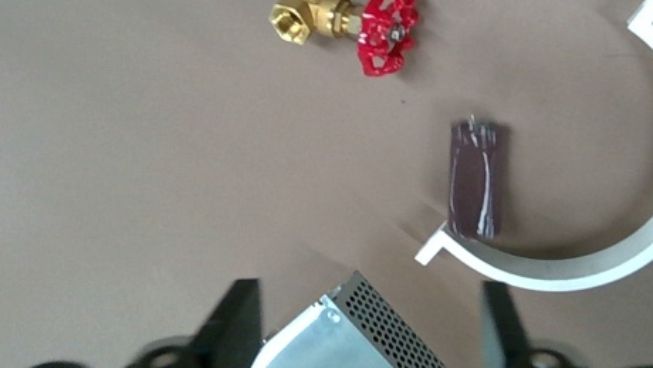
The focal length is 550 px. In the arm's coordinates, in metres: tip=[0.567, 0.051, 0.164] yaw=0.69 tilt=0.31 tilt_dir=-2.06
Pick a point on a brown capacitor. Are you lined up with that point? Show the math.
Brown capacitor: at (477, 179)
Going straight down, the gripper lands at: (462, 173)
Error right in the image ≈ 0.009 m
Error up in the image ≈ -0.003 m
Image right, in the arm's axes = (cos(yaw), sin(yaw)) = (cos(0.69), sin(0.69)) = (0.771, 0.637)
Image up, in the arm's axes = (-sin(yaw), cos(yaw)) = (-0.637, 0.771)
Move = error right × image right + error up × image up = 0.009 × (0.771, 0.637) + (-0.003) × (-0.637, 0.771) = (0.009, 0.003) m
Goal = tip + move = (0.567, 0.051) + (0.009, 0.003) = (0.576, 0.054) m
Distance to move = √(0.009² + 0.003²) = 0.009 m
Lined up (within 0.02 m)? 0.009 < 0.02, so yes
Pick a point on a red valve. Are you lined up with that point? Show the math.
Red valve: at (378, 29)
Going straight down, the gripper lands at: (462, 173)
Error right in the image ≈ -0.038 m
Error up in the image ≈ 0.080 m
Image right, in the arm's axes = (cos(yaw), sin(yaw)) = (cos(0.69), sin(0.69)) = (0.771, 0.637)
Image up, in the arm's axes = (-sin(yaw), cos(yaw)) = (-0.637, 0.771)
Move = error right × image right + error up × image up = -0.038 × (0.771, 0.637) + 0.080 × (-0.637, 0.771) = (-0.080, 0.037) m
Goal = tip + move = (0.567, 0.051) + (-0.080, 0.037) = (0.487, 0.088) m
Distance to move = √((-0.080)² + 0.037²) = 0.088 m
Lined up (within 0.02 m)? 0.088 ≥ 0.02, so no
